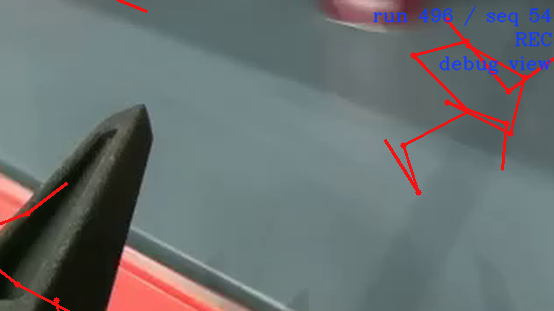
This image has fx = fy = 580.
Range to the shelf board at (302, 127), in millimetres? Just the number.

308

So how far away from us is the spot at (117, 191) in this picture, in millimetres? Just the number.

106

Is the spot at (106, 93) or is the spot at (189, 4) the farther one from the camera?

spot at (189, 4)

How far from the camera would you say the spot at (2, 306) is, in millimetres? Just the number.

79

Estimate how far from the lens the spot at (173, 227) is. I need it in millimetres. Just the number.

266

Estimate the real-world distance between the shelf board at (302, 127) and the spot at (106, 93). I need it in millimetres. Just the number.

116

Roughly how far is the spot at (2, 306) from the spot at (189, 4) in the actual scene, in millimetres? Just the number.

351

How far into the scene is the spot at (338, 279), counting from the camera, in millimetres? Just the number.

241

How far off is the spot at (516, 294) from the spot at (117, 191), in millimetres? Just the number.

184

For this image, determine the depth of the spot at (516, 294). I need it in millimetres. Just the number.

230

